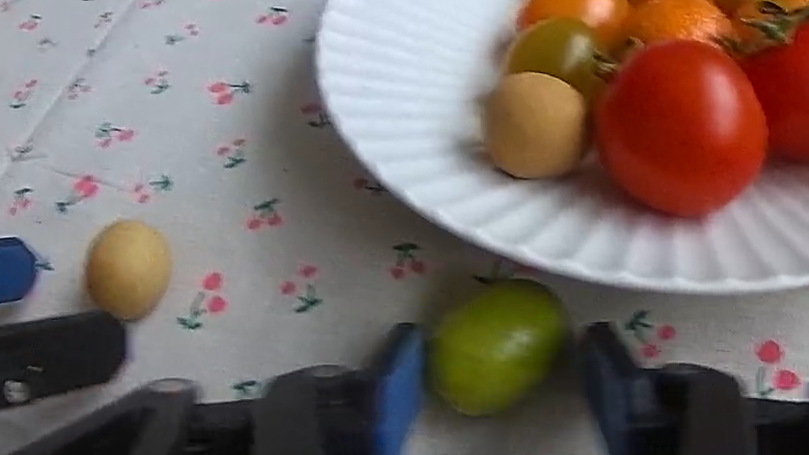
Destination is the green fruit at x=495, y=347. Moving the white ribbed plate at x=419, y=16 there: closer to the camera or farther from the camera? -> Closer.
which way does the green fruit at x=495, y=347 move in the image to get to the pale yellow fruit at x=130, y=256, up or down? -> Up.
If you use the pale yellow fruit at x=130, y=256 as a reference, is the white ribbed plate at x=419, y=16 on the left or the right in the photo? -> Right.
Say whether the white ribbed plate at x=419, y=16 appears up or down from the pale yellow fruit at x=130, y=256 in the image. -> Up.
Taking the green fruit at x=495, y=347 as reference, does the pale yellow fruit at x=130, y=256 lie to the right or left of it in the picture? -> Left.
